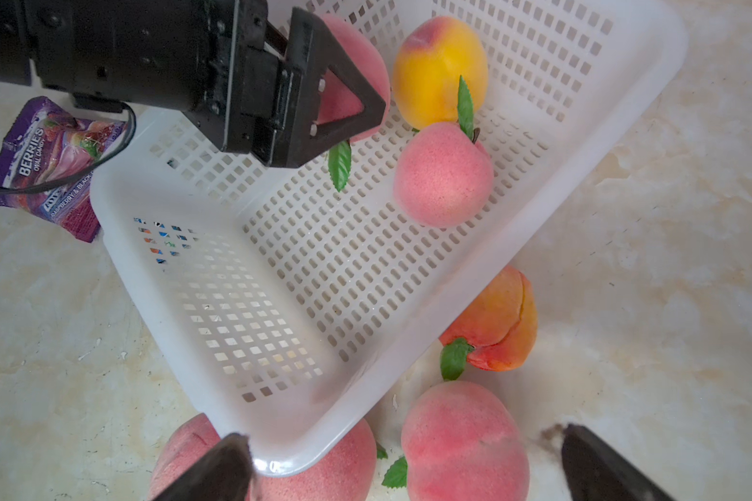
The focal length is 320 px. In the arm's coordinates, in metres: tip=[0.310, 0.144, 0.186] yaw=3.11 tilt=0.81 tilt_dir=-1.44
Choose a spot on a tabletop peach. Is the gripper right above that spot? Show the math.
Tabletop peach: at (463, 461)
Where the gripper would land: (437, 417)
Offset right in the image ≈ 0.015 m
Offset up in the image ≈ -0.021 m
Image right, in the arm's axes = (cos(yaw), sin(yaw)) = (cos(3.11), sin(3.11)) = (-1.000, 0.032)
Image up, in the arm's axes = (-sin(yaw), cos(yaw)) = (-0.032, -1.000)
Move = offset right × image right + offset up × image up = 0.015 × (-1.000, 0.032) + (-0.021) × (-0.032, -1.000) = (-0.014, 0.021) m
Goal = tip + move = (0.310, 0.144) + (-0.014, 0.021) = (0.296, 0.165) m
Length of the move = √((-0.014)² + 0.021²) = 0.025 m
Lined up (within 0.02 m)? 0.025 ≥ 0.02, so no
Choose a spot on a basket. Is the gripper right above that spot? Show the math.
Basket: at (120, 196)
Where the gripper would land: (437, 417)
Offset right in the image ≈ -0.227 m
Offset up in the image ≈ 0.137 m
Image right, in the arm's axes = (cos(yaw), sin(yaw)) = (cos(3.11), sin(3.11)) = (-1.000, 0.032)
Image up, in the arm's axes = (-sin(yaw), cos(yaw)) = (-0.032, -1.000)
Move = offset right × image right + offset up × image up = -0.227 × (-1.000, 0.032) + 0.137 × (-0.032, -1.000) = (0.223, -0.144) m
Goal = tip + move = (0.310, 0.144) + (0.223, -0.144) = (0.533, 0.000) m
Length of the move = √(0.223² + (-0.144)²) = 0.265 m
Lined up (within 0.02 m)? 0.265 ≥ 0.02, so no
